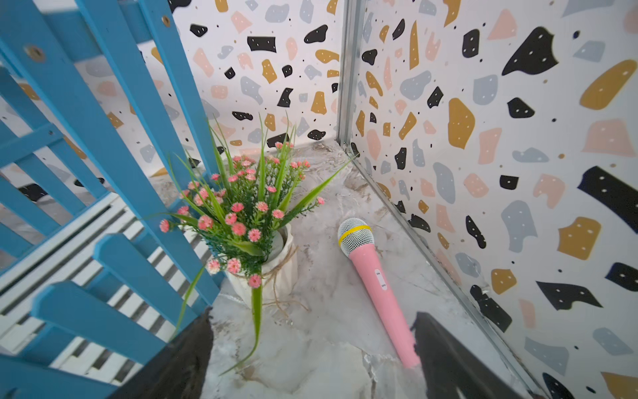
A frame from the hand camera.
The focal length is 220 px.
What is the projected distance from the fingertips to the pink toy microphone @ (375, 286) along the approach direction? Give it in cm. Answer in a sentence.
Along where the gripper points, the separation between its tips and the pink toy microphone @ (375, 286) is 13.9 cm.
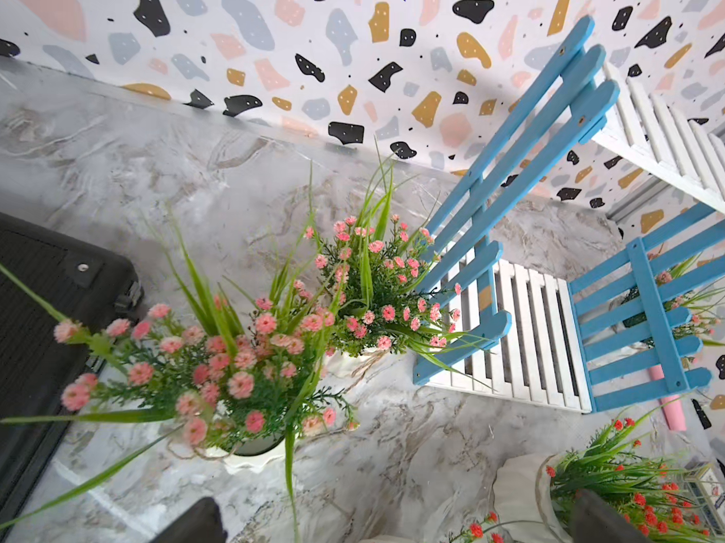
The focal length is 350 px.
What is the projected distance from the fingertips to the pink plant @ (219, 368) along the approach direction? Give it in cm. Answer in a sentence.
Along where the gripper points, the separation between its tips and the pink plant @ (219, 368) is 8.6 cm.
